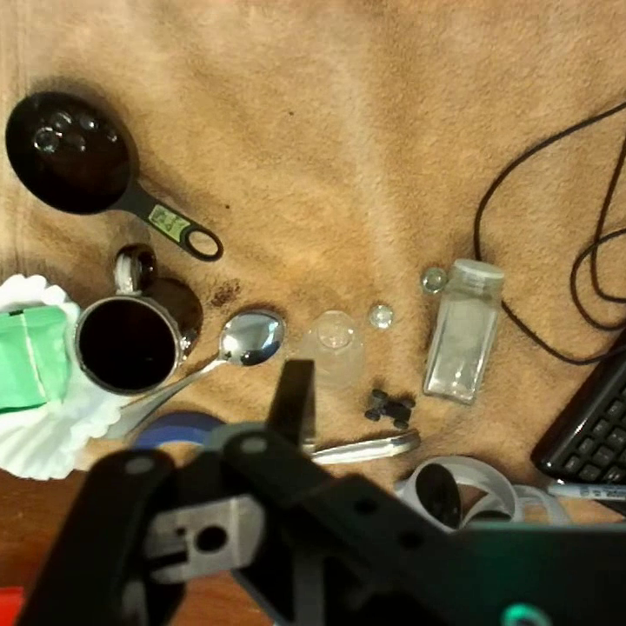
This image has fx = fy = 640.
- Using top-left origin pixel coordinates, which of the black measuring cup or the dark mug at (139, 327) has the maximum vertical coordinate?
- the dark mug
- With 12 o'clock as straight ahead, which is closer to the direction of the dark mug for a viewer at the camera looking where it looks: 3 o'clock or 9 o'clock?
- 9 o'clock
